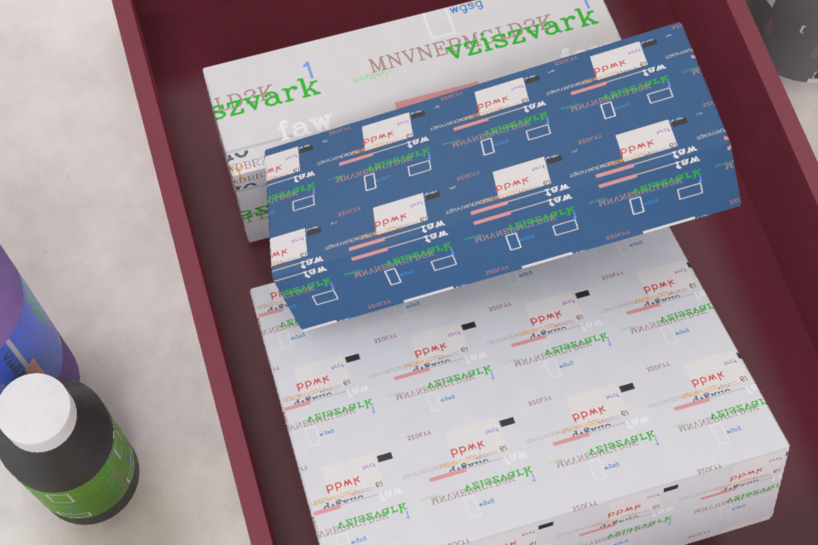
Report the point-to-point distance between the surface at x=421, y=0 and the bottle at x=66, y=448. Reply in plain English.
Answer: Estimated: 13.0 inches.
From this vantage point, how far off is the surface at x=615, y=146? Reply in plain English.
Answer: I'd say 23.3 inches.
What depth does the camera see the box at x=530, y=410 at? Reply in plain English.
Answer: Close to 23.4 inches.
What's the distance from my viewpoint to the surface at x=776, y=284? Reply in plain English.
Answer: The surface at x=776, y=284 sits about 28.1 inches away.
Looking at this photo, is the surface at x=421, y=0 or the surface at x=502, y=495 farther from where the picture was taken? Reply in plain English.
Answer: The surface at x=421, y=0 is farther.
